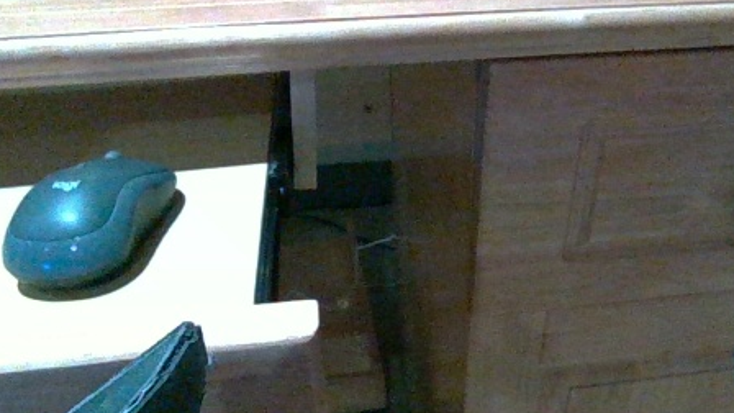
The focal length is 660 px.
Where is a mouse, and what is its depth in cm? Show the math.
Location: (89, 222)
Opposite edges: (39, 182), (131, 254)
Span in the image = √((131 − 39)² + (254 − 182)²) = 117 px
True span ≈ 5.2 cm
Depth = focal length × true span ÷ span in the image = 660 × 5.2 ÷ 117 = 29.3 cm
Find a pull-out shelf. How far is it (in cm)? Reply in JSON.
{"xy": [33, 344], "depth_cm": 21.9}
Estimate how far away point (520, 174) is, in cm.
41.1
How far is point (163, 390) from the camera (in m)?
0.09
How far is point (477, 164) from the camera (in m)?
0.41
